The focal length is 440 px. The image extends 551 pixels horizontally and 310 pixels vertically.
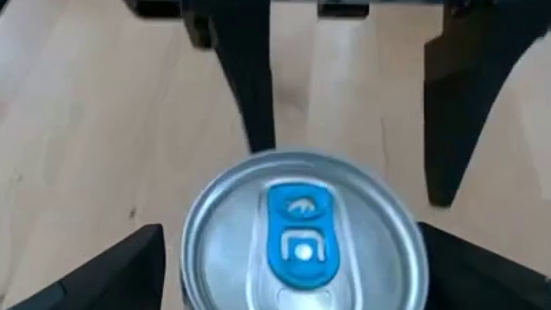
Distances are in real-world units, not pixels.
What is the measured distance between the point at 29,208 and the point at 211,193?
6.95 inches

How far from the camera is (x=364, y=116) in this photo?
28.9cm

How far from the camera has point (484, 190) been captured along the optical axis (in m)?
0.27

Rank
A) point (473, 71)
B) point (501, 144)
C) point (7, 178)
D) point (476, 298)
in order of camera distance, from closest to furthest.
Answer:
1. point (476, 298)
2. point (473, 71)
3. point (7, 178)
4. point (501, 144)

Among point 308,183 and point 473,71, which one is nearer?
point 308,183

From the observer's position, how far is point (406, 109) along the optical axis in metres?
0.30

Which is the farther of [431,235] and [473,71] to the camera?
[473,71]

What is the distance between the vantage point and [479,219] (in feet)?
0.84

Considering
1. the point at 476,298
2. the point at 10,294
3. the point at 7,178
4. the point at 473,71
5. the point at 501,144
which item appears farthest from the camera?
the point at 501,144

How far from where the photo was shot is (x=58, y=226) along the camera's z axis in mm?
221

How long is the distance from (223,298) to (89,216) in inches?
6.60

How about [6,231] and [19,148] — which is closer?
[6,231]

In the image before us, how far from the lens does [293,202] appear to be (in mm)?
96

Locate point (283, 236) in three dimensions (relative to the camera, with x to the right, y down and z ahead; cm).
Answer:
(0.2, 1.7, 9.1)

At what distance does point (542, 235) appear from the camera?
0.832 feet

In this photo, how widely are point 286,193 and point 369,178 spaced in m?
0.02

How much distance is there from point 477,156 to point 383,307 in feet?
0.73

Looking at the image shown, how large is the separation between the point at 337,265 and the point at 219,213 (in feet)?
0.09

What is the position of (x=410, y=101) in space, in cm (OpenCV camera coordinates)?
(8.7, -3.4, 30.0)

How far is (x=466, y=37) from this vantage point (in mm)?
172

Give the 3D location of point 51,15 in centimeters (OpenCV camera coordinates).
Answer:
(-16.2, -10.1, 31.1)

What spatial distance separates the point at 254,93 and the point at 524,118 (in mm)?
224

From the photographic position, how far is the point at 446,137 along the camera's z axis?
0.574ft
